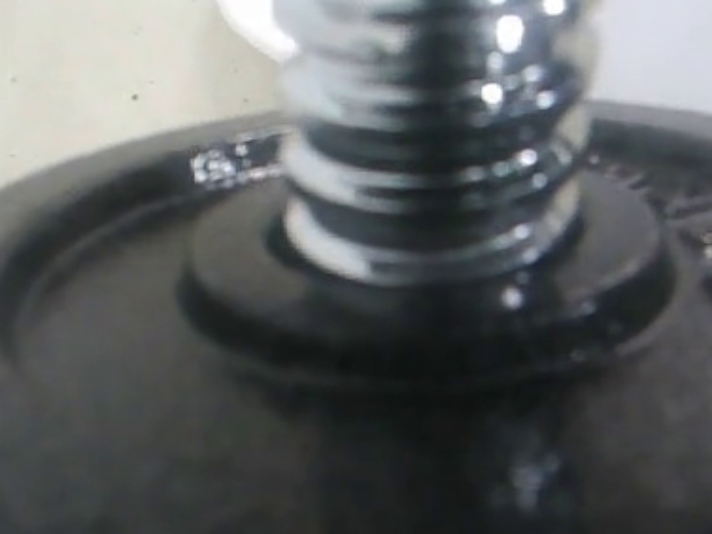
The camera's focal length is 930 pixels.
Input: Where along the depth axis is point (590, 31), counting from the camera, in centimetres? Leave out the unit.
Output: 29.4
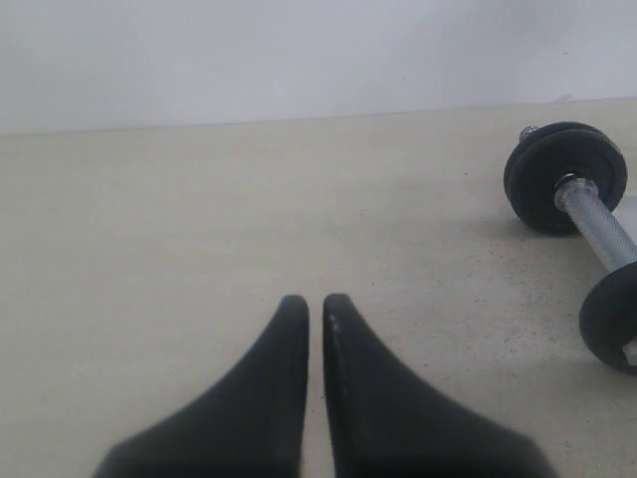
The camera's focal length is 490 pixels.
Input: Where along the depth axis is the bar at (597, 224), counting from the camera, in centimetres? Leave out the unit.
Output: 33.9
